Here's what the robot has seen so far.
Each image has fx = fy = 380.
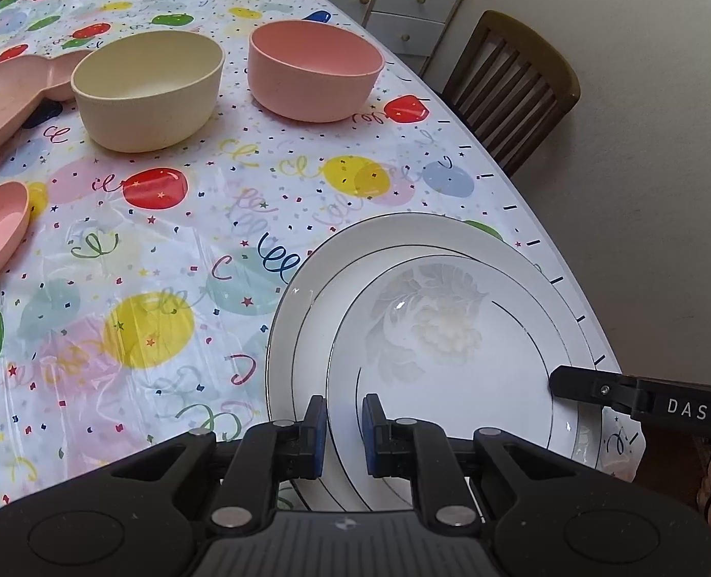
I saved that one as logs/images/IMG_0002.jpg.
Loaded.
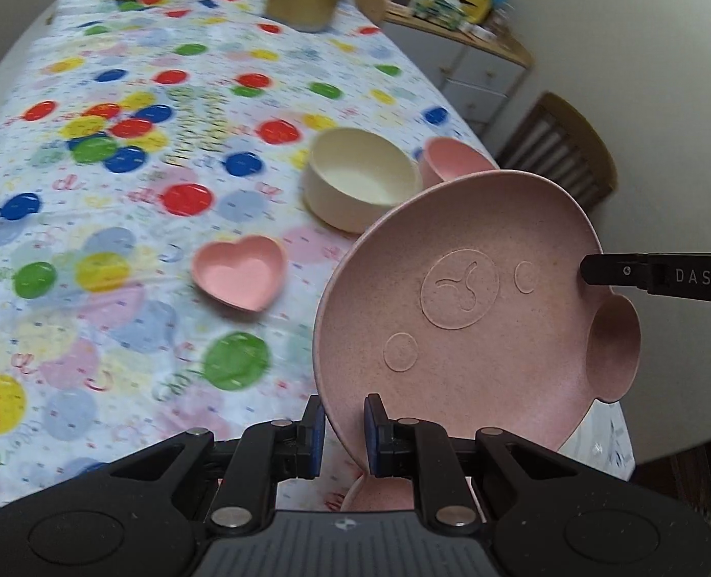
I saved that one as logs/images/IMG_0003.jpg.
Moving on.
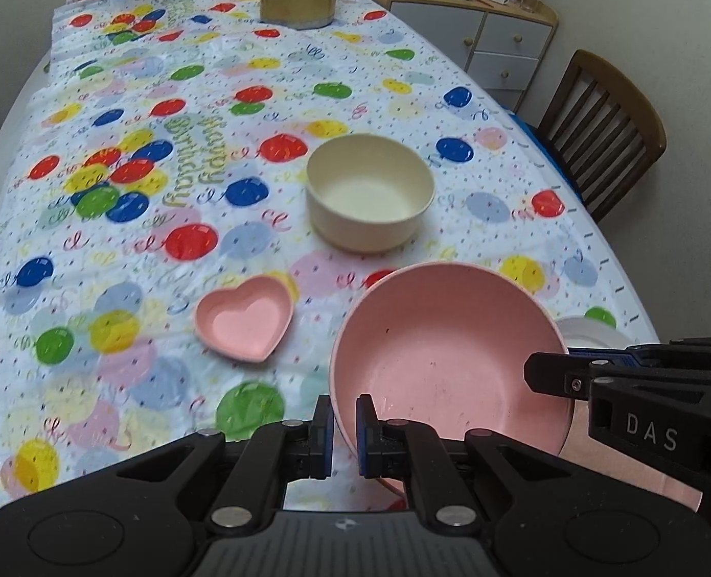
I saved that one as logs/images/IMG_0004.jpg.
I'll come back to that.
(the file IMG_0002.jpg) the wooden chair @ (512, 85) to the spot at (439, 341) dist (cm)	95.1
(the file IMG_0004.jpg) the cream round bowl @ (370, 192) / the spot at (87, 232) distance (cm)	29.1
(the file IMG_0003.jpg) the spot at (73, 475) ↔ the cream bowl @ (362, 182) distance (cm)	38.2
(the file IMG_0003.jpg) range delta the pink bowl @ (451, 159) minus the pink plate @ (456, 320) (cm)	26.3
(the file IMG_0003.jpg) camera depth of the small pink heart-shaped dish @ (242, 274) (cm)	30.6
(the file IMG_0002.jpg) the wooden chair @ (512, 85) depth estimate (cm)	85.5
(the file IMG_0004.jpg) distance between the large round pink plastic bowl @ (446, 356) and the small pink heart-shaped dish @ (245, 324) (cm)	16.5
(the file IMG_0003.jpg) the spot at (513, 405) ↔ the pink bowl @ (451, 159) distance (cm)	34.0
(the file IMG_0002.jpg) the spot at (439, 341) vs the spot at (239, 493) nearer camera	spot at (239, 493)
